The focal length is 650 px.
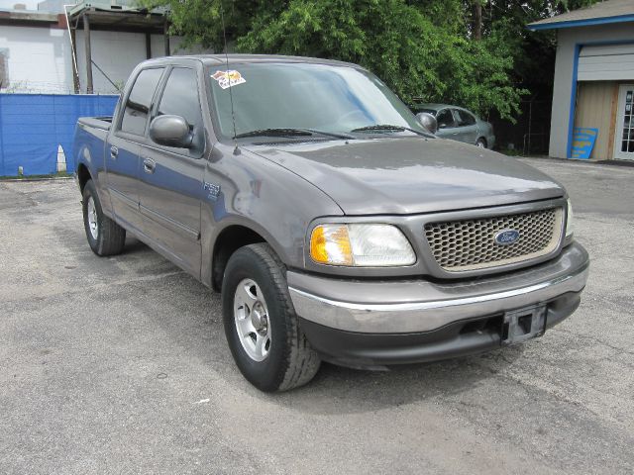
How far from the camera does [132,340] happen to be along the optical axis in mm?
4430

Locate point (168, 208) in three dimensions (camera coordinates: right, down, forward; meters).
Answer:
(-1.03, -0.20, 4.50)

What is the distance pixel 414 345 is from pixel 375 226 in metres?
0.59

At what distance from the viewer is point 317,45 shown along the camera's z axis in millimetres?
16172

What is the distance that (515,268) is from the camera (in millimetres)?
3336

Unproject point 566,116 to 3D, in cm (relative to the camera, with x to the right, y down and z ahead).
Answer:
(754, -367, 1958)

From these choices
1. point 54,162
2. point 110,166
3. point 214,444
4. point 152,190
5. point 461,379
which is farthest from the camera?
point 54,162

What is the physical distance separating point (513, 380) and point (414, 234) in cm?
134

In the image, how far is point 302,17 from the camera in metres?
14.9

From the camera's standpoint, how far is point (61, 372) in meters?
3.93

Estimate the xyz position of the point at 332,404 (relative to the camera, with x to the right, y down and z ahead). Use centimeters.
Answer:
(8, 91, 353)

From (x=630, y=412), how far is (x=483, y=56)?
60.1ft

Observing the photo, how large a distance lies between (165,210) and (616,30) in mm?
17059

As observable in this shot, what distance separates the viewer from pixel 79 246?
24.0ft

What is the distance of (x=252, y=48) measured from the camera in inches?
660

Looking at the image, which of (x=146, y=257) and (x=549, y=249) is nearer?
(x=549, y=249)

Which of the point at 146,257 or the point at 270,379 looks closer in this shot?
the point at 270,379

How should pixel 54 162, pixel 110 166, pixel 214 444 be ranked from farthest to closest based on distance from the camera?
pixel 54 162 > pixel 110 166 > pixel 214 444

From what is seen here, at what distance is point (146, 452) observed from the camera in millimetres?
3043

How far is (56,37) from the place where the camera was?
792 inches

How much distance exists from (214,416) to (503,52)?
1986cm

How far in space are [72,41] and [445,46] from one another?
11449 mm
